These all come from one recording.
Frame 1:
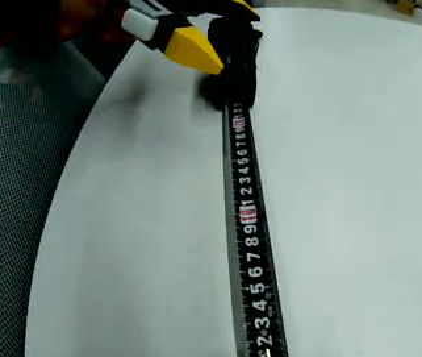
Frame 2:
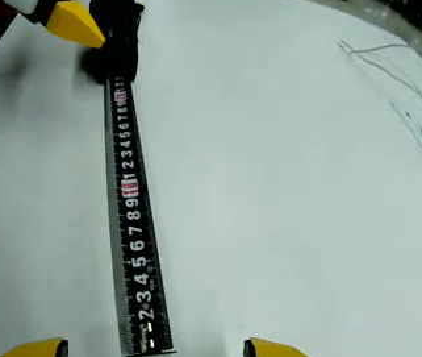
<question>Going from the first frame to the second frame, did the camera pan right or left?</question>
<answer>right</answer>
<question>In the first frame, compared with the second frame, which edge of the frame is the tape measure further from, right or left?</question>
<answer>left</answer>
